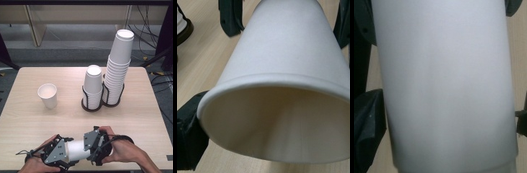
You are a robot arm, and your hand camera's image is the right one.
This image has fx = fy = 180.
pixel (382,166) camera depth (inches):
6
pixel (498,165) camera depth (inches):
3
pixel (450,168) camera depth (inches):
3
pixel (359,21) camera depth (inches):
4
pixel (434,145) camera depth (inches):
3
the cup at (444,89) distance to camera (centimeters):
7
